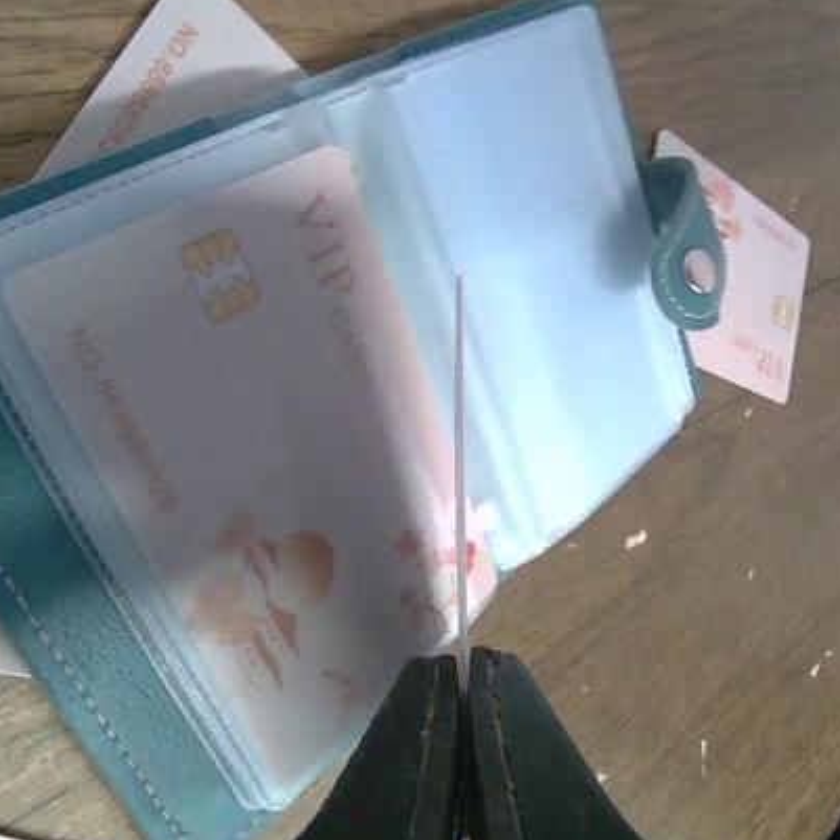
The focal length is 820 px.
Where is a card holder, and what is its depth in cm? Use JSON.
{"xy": [480, 133], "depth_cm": 14.9}
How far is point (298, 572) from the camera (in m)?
0.127
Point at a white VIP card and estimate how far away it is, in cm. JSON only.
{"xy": [225, 348], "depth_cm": 11.6}
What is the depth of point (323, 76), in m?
0.134
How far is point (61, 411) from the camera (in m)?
0.102
